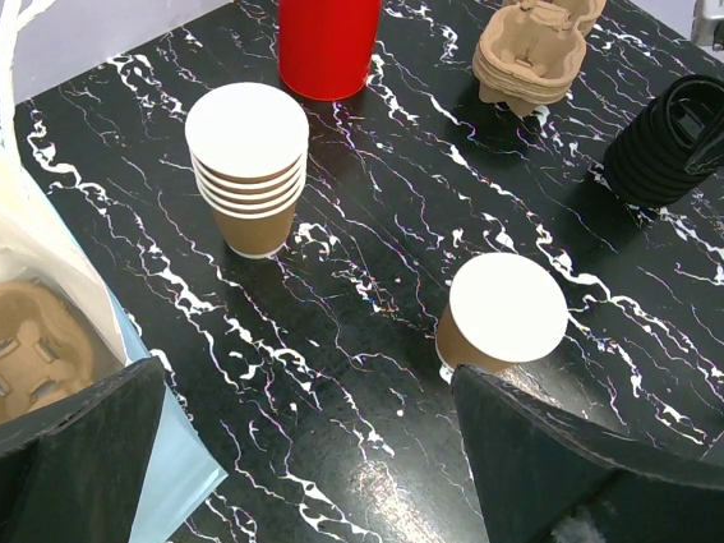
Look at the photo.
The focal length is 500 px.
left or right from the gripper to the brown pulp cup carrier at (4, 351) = left
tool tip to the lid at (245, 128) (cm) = 26
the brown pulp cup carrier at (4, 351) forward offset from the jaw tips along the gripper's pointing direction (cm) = 14
